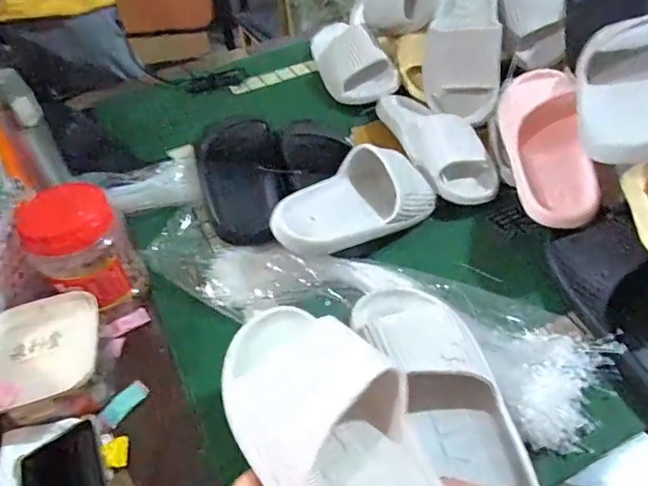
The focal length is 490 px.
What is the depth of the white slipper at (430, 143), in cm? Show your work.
Edges: (398, 95), (479, 204)
True size across the view ~ 19.2 cm
Size in pixels = sqrt((479 - 398)**2 + (204 - 95)**2) = 136 px
Depth = focal length * true size / size in pixels = 490 * 19.2 / 136 = 69.2 cm
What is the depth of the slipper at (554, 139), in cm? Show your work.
Edges: (527, 72), (565, 229)
True size across the view ~ 20.3 cm
Size in pixels = sqrt((565 - 527)**2 + (229 - 72)**2) = 162 px
Depth = focal length * true size / size in pixels = 490 * 20.3 / 162 = 61.4 cm
